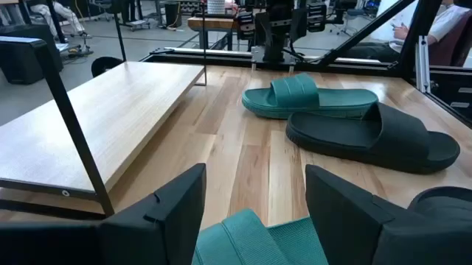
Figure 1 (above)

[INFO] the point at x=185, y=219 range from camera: 0.076 m.
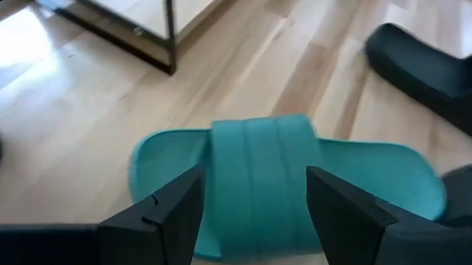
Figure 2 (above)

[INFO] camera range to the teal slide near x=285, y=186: 0.164 m.
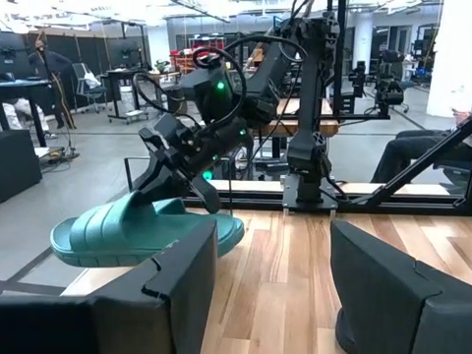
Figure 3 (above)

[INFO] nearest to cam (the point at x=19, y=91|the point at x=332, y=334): The point at x=332, y=334.
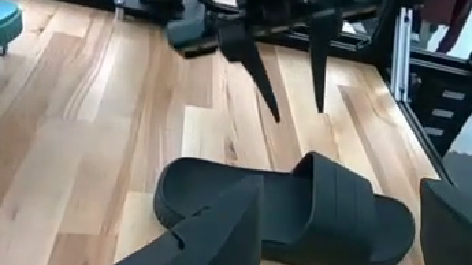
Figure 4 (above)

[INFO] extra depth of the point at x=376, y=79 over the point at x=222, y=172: 0.311 m.
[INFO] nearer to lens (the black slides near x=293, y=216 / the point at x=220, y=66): The black slides near x=293, y=216.
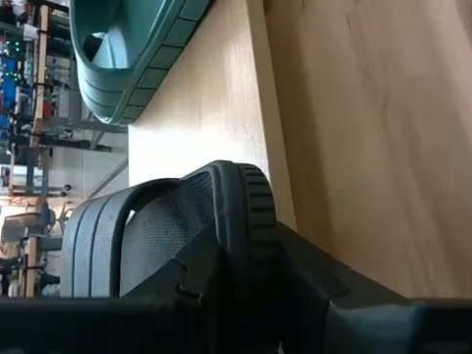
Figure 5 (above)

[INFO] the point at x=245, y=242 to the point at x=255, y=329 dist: 0.023 m.
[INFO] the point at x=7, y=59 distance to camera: 3.265 m.
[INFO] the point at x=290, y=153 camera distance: 0.206 m.
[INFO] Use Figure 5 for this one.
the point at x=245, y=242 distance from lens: 0.084 m.
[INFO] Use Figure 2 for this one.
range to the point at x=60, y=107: 0.237 m.
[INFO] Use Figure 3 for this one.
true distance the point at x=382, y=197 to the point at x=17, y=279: 2.236 m.
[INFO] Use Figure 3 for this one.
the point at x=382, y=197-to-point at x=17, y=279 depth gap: 1.303 m.
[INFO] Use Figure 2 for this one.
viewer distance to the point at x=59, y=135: 0.223 m.
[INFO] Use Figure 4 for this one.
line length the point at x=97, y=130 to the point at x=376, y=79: 0.467 m.
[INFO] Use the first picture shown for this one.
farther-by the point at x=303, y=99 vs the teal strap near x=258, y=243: 0.260 m.
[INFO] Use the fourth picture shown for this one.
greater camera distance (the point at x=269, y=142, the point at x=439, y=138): The point at x=439, y=138.
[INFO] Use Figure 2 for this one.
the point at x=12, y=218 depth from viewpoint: 0.187 m.
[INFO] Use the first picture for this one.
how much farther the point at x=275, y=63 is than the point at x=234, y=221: 0.522 m.
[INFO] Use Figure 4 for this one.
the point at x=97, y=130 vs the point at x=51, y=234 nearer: The point at x=51, y=234.
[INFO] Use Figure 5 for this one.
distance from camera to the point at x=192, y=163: 0.221 m.
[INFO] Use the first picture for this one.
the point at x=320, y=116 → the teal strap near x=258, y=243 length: 0.288 m.
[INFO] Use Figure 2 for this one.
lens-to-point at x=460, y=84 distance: 0.312 m.
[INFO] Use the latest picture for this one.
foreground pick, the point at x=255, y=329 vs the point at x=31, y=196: The point at x=255, y=329.
